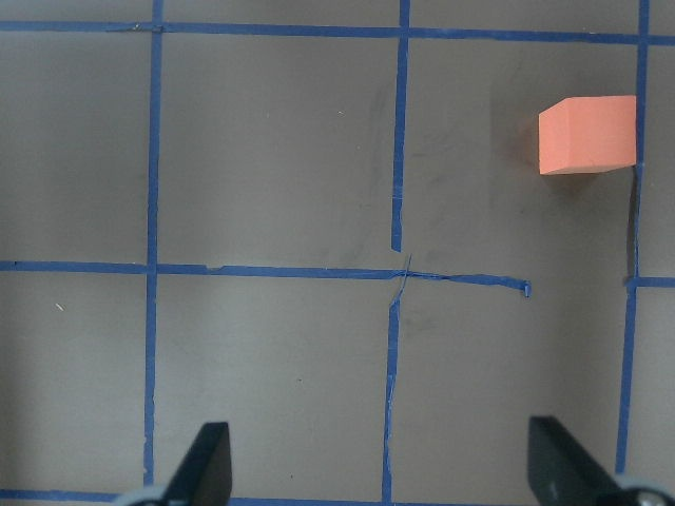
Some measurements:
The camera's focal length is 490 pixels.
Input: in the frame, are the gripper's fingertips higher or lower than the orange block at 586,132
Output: Lower
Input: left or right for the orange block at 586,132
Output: Right
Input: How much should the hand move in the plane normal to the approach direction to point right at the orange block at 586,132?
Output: Right: 7.9 in, then up: 5.4 in
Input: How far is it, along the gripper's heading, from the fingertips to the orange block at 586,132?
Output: About 11.2 in
